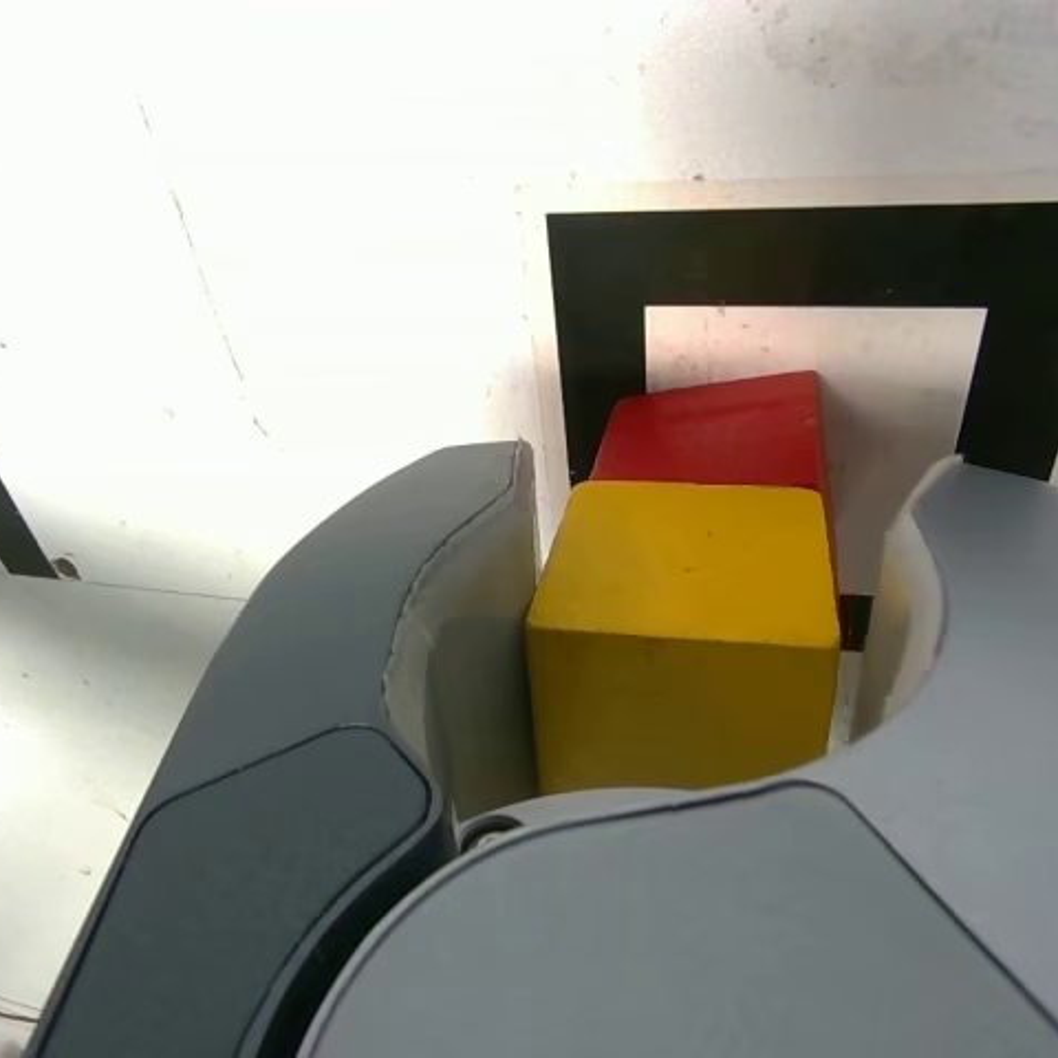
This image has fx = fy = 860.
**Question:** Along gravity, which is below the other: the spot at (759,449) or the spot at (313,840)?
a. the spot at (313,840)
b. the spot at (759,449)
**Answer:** b.

